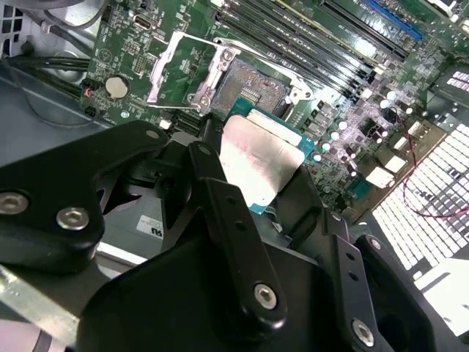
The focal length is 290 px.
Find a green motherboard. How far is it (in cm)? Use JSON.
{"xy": [342, 70], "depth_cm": 25.9}
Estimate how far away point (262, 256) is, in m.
0.074
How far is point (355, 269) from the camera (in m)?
0.089
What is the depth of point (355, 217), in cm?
31.0
